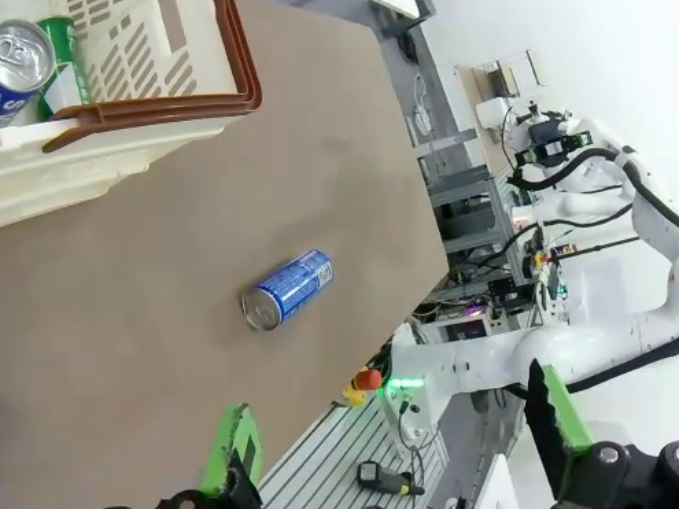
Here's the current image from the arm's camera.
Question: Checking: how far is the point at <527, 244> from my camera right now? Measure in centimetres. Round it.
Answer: I'd say 266 centimetres.

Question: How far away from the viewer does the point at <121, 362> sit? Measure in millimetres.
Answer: Maybe 408 millimetres.

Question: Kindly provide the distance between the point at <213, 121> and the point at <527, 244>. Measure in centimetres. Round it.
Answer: Just about 261 centimetres.

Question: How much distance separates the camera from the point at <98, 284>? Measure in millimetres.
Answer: Roughly 405 millimetres from the viewpoint.

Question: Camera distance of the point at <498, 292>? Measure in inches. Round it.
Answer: I'd estimate 111 inches.

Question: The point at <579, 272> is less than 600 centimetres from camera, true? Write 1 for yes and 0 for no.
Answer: 1

